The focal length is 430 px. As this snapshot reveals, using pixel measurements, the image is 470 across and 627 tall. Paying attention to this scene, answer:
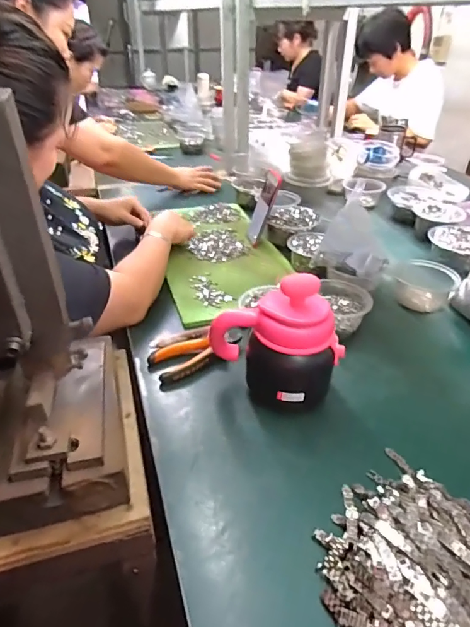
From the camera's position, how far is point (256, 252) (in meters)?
0.96

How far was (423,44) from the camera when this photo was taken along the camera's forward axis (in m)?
2.02

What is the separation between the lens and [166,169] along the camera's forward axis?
3.856ft

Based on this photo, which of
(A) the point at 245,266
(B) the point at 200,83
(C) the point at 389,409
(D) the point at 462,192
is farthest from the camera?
(B) the point at 200,83

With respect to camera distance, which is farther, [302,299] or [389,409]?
[389,409]

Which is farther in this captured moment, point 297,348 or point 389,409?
point 389,409

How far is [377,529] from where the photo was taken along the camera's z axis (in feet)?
1.34

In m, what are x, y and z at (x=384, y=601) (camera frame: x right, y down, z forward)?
(0.126, 0.242, 0.365)

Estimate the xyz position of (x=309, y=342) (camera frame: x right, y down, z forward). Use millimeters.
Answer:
(92, 36, 539)

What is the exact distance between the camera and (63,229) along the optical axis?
74.1cm

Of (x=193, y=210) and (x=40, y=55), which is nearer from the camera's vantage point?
(x=40, y=55)

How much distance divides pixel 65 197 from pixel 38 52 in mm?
301

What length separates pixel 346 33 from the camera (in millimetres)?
1227

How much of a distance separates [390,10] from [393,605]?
195.3 centimetres

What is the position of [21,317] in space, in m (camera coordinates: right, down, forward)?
(-0.189, 0.004, 0.384)

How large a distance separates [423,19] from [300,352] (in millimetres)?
2121

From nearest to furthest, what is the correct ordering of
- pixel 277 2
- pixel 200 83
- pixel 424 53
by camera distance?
pixel 277 2
pixel 424 53
pixel 200 83

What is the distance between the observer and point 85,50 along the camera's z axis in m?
1.60

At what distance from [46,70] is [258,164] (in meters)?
0.81

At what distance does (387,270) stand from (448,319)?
13.8cm

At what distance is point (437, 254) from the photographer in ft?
3.06

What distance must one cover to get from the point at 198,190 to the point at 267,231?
0.38 metres

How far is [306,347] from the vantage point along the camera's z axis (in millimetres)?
541
